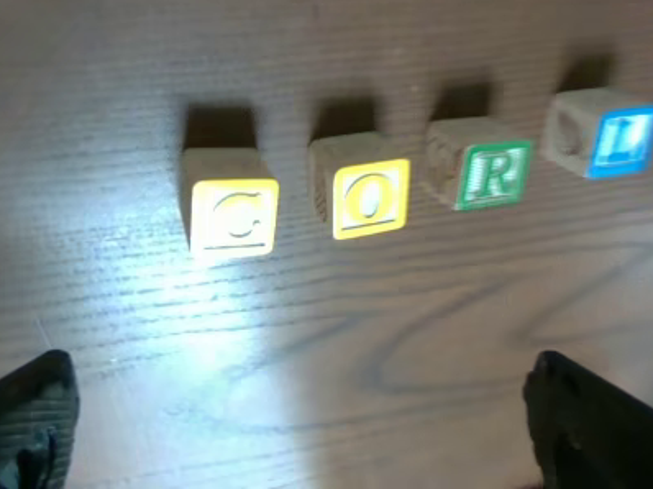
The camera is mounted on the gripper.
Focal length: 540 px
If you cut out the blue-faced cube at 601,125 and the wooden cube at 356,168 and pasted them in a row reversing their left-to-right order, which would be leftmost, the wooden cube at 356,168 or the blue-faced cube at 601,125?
The blue-faced cube
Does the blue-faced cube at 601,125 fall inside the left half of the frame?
No
